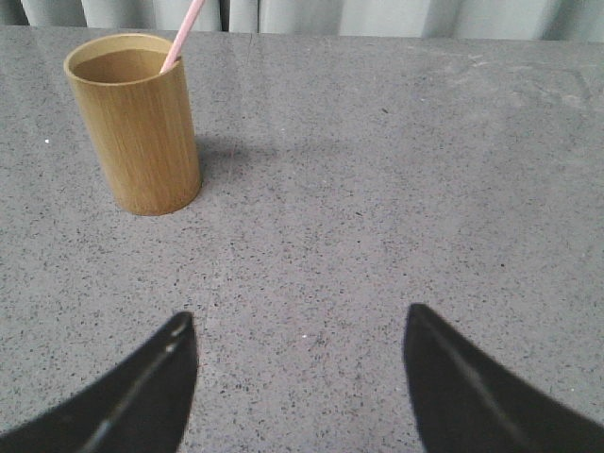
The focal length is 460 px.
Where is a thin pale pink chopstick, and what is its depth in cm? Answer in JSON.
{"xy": [176, 46], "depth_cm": 33.5}
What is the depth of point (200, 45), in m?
0.633
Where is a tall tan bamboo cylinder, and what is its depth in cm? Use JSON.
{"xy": [135, 109], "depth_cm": 32.9}
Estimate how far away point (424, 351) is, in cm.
10.4
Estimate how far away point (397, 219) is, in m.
0.415
